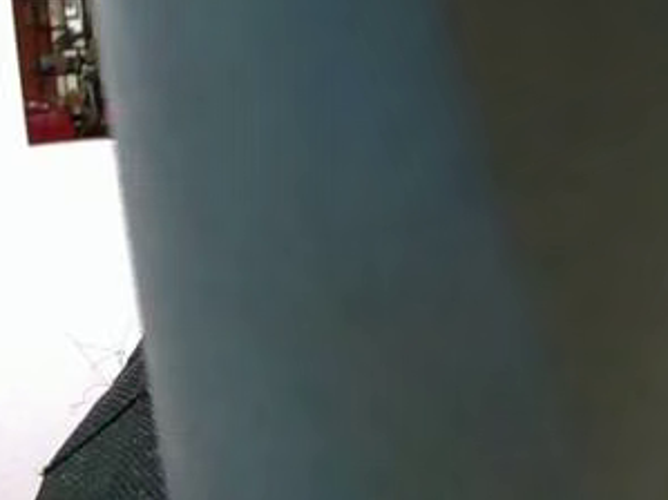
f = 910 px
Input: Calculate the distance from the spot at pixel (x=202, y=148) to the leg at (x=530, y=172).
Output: 2.0 centimeters.
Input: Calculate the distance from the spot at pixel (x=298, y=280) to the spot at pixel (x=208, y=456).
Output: 1.6 centimeters.
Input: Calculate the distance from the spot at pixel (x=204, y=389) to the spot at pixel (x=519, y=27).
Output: 3.0 centimeters.
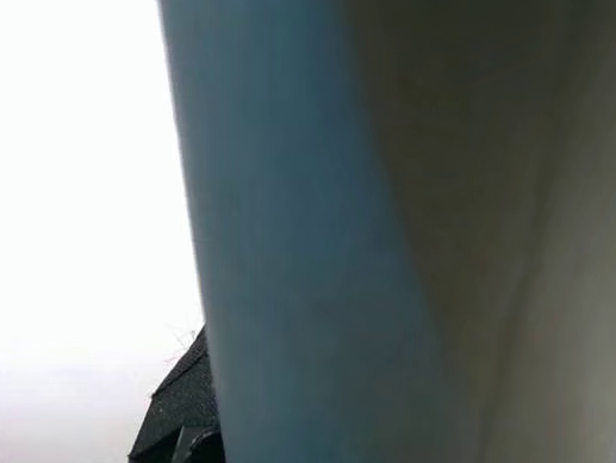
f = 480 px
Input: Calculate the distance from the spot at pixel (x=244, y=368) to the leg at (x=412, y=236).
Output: 2.7 centimeters.
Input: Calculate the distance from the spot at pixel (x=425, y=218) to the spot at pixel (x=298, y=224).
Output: 2.0 centimeters.
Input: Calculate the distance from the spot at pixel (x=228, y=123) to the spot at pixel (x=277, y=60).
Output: 1.1 centimeters.
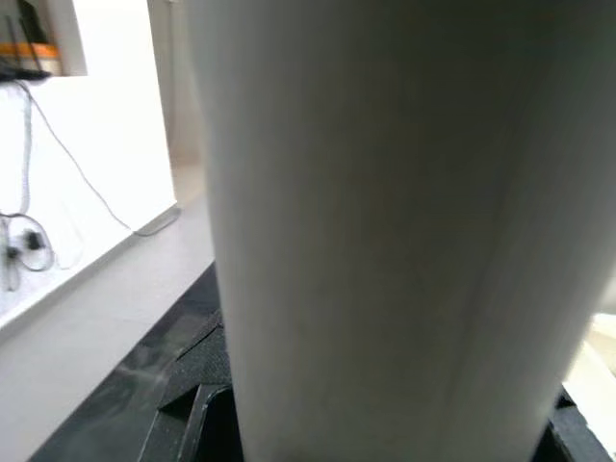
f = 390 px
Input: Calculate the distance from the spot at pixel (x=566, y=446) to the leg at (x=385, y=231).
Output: 5.0 centimeters.
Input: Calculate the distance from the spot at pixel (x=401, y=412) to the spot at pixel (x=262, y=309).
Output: 2.8 centimeters.
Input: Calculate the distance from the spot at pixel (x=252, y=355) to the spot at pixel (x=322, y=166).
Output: 3.6 centimeters.
